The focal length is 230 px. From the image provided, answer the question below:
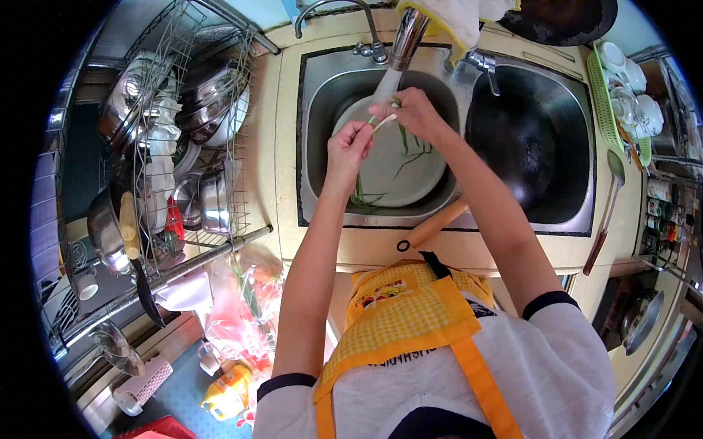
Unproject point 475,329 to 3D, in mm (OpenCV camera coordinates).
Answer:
(91, 87, 176)

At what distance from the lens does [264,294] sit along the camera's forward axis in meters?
0.496

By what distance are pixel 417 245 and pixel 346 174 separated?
218mm

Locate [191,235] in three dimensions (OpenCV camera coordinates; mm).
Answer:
(-465, 9, 436)

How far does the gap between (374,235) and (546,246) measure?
16.75 inches

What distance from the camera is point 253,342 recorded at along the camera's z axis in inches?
18.26

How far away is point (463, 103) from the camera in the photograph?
0.399 meters

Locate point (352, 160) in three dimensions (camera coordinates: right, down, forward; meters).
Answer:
(-0.033, -0.106, 0.319)

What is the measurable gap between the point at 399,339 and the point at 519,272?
0.614 feet

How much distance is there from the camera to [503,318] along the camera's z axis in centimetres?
18.8

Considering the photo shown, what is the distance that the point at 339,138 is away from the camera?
317mm

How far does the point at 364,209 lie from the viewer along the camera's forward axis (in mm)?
472

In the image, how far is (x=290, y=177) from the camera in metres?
0.479

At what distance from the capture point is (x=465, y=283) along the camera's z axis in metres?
0.372

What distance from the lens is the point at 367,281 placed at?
425mm
